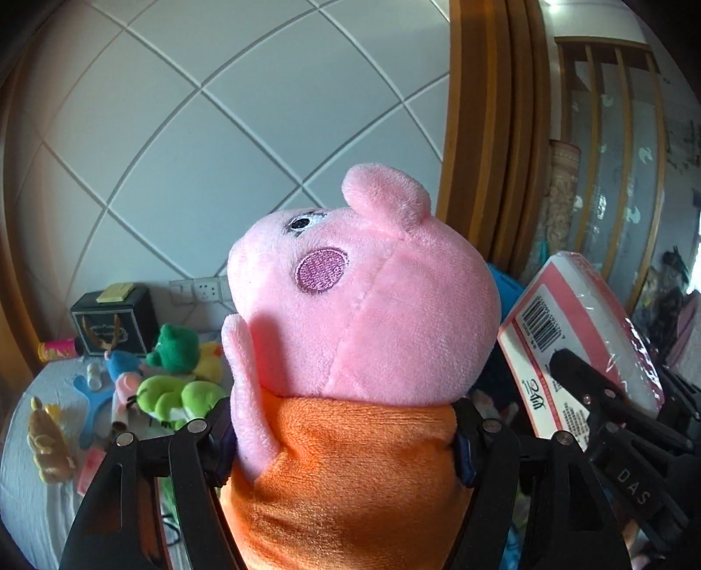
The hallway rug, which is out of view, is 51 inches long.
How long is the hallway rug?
51 inches.

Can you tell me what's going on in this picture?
A black two-jawed gripper holds a plush toy in front of a table scattered with other toys, with a packaged item held by another black gripper on the right.

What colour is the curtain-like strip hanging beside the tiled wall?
It is brown.

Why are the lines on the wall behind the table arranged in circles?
They aren't; they form a diamond pattern.

Find out if the pink pig plush at x=363, y=307 is farther than 19 cm from the camera
(yes/no)
no

